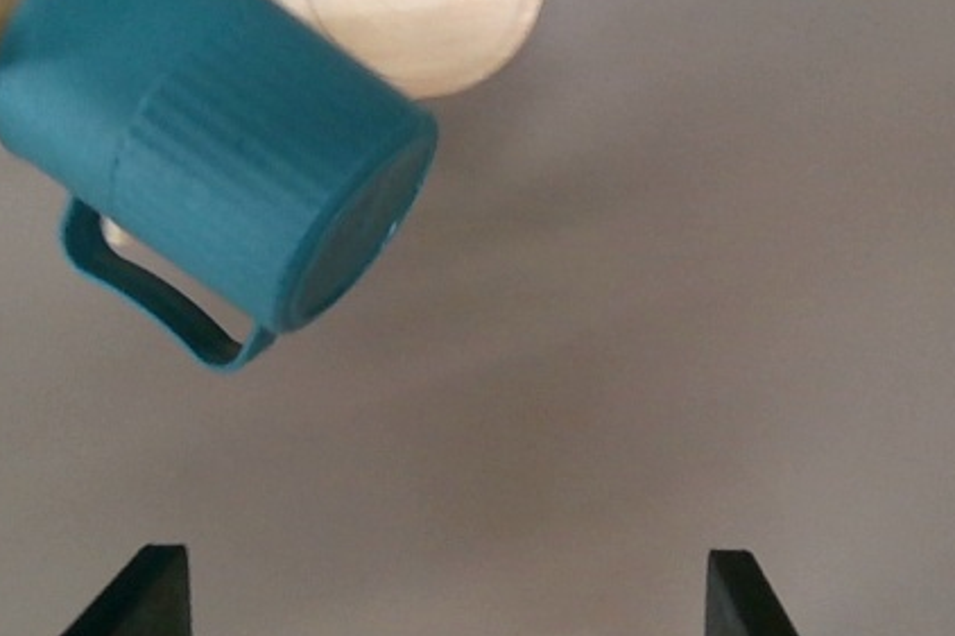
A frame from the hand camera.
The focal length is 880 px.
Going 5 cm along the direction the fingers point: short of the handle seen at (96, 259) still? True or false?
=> True
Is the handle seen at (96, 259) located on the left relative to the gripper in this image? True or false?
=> True
